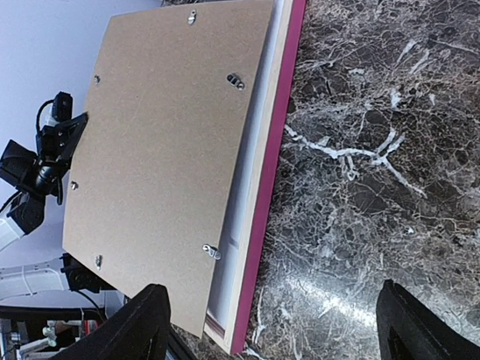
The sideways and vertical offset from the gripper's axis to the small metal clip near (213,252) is 6.2 centimetres left and 13.3 centimetres down.
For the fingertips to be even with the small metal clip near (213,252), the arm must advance 15.6 centimetres.
